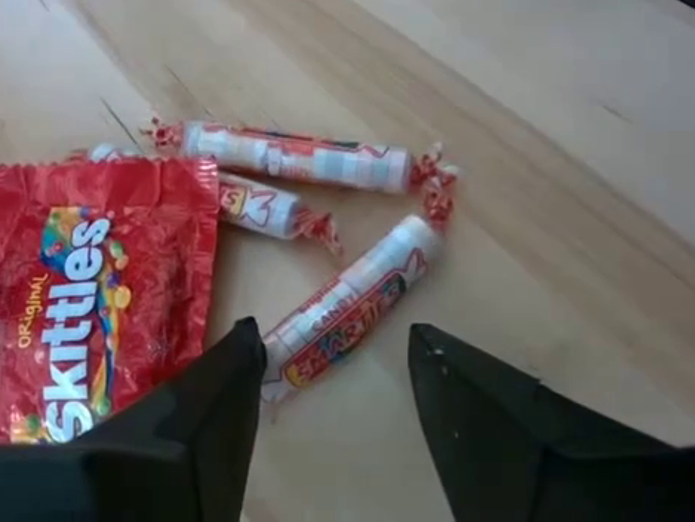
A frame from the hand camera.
If the red packet at column 83, row 297 were moved halfway toward the candy at column 264, row 152, would it then be right of the candy at column 264, row 152 in the camera's view?
(a) yes (b) no
b
If the red packet at column 83, row 297 and the candy at column 264, row 152 were packed into a tray keeping their left-to-right order from the photo, which end would the red packet at column 83, row 297 go in, left or right?
(a) left (b) right
a
If you slide a sheet of paper down over the printed photo from its top edge, which of the candy at column 264, row 152 or the red packet at column 83, row 297 gets hidden first?
(a) the candy (b) the red packet
a
